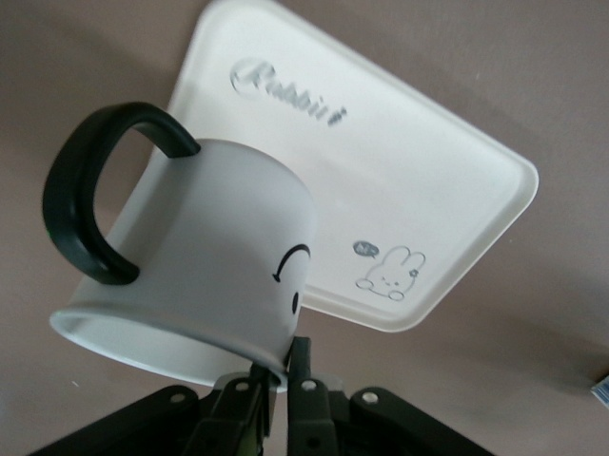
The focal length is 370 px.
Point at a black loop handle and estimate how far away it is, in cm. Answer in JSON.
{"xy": [68, 214], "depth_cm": 10.1}
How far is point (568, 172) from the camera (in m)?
0.33
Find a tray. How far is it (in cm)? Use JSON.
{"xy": [415, 190], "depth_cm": 32.0}
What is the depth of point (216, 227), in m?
0.14
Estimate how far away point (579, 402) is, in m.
0.55
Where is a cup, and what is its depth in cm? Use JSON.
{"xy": [195, 303], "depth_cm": 12.3}
